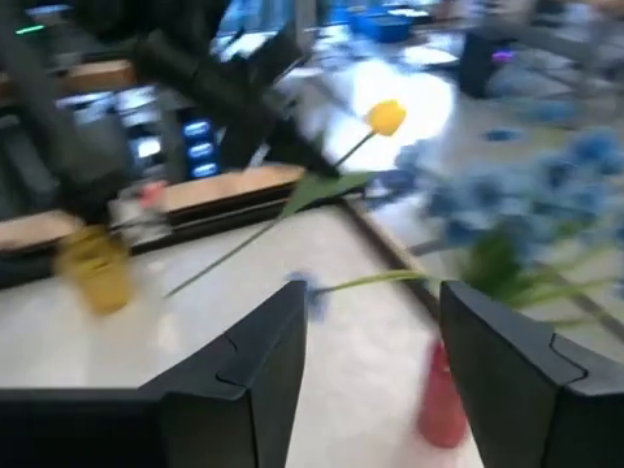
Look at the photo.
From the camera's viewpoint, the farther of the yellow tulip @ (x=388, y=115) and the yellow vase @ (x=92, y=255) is the yellow vase.
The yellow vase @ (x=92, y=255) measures 11.2 cm across.
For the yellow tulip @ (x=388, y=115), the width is 3.4 cm.
